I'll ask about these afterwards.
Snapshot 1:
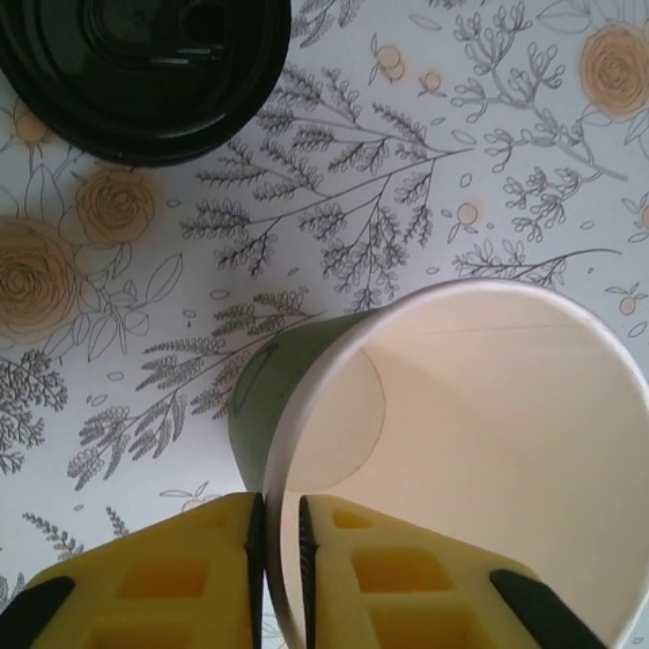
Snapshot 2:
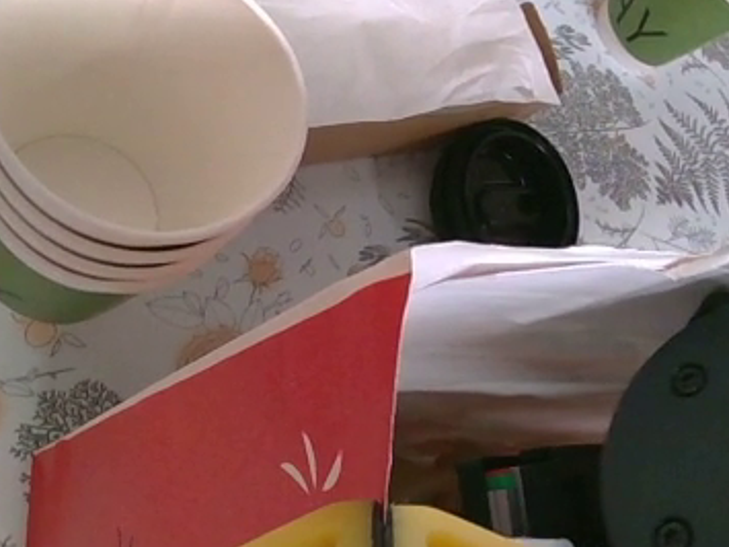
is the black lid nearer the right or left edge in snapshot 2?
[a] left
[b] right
b
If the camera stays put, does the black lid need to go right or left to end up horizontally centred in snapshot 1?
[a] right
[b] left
a
